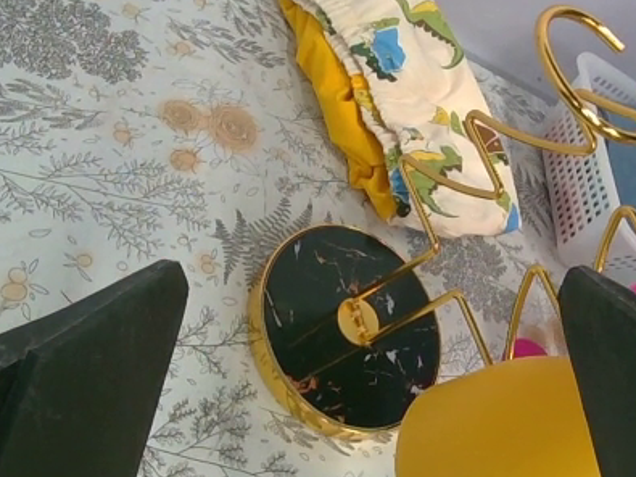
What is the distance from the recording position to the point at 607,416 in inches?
4.64

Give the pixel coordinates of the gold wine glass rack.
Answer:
(345, 321)

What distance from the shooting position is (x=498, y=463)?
233 millimetres

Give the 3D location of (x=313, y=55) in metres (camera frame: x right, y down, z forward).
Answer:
(-0.004, -0.160, 0.543)

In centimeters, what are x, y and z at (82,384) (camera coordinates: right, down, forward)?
(-3.8, 2.3, 10.6)

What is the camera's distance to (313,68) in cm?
54.4

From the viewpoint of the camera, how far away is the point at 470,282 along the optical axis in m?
0.558

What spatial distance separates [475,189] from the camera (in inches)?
20.02

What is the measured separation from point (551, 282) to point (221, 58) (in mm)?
358

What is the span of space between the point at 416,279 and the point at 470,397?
24.7cm

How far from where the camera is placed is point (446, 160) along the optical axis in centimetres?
52.2

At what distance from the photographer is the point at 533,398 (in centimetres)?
23.1

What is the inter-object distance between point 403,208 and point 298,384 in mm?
167

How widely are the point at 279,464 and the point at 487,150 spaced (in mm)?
354

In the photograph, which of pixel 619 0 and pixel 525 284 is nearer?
pixel 525 284

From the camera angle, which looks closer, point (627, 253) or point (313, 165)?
point (313, 165)

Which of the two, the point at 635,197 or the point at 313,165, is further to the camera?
the point at 635,197

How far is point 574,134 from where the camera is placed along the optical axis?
2.106 feet
